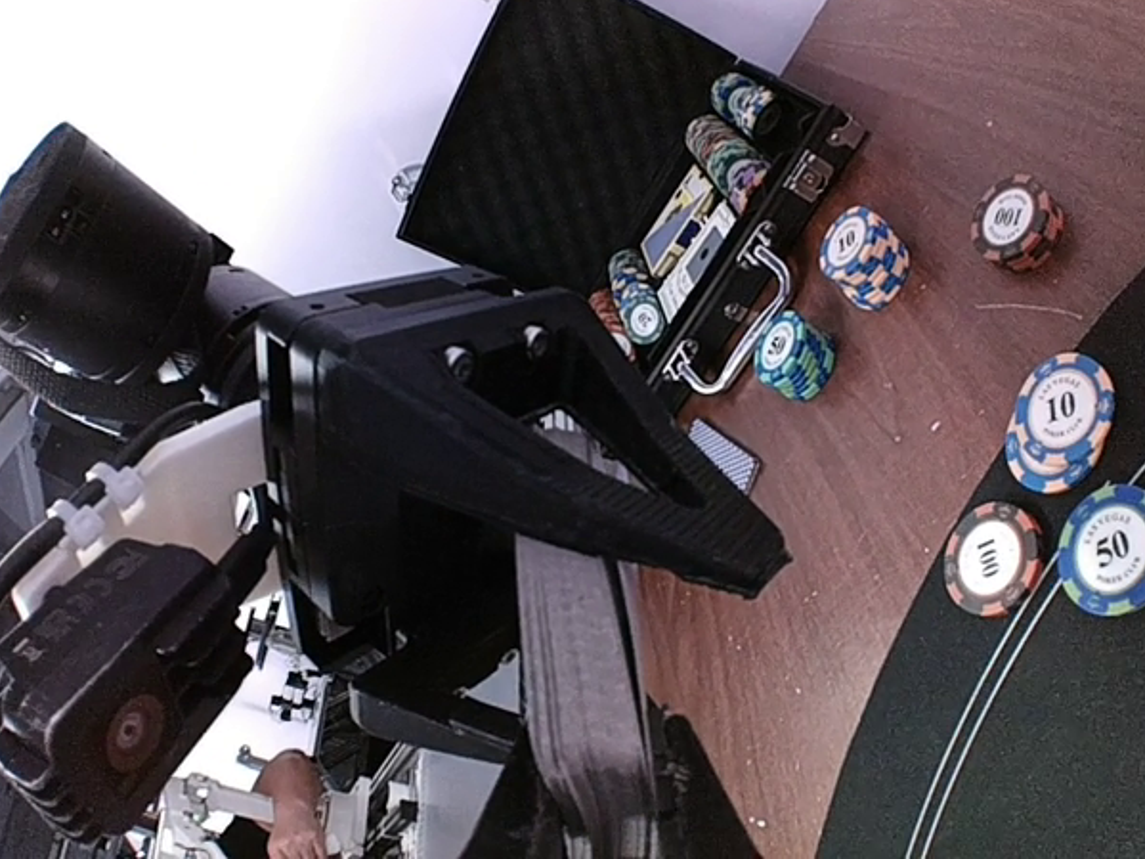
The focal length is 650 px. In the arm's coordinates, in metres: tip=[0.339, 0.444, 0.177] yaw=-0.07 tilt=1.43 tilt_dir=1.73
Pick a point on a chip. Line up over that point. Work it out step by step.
Chip: at (1119, 538)
Spot straight below the gripper: (1054, 769)
Offset right in the picture ≈ 0.053 m
Offset up in the picture ≈ 0.050 m
Picture right, in the arm's axes = (cos(yaw), sin(yaw)) = (cos(-0.07), sin(-0.07)) = (0.998, -0.070)
Picture up, in the arm's axes = (-sin(yaw), cos(yaw)) = (0.070, 0.998)
Move = offset right × picture right + offset up × picture up = 0.053 × (0.998, -0.070) + 0.050 × (0.070, 0.998) = (0.056, 0.046) m
Target = tip + move = (0.339, 0.444) + (0.056, 0.046) = (0.395, 0.490) m
Length of the move = √(0.056² + 0.046²) = 0.072 m
Lined up before moving (within 0.02 m)? 0.072 ≥ 0.02, so no
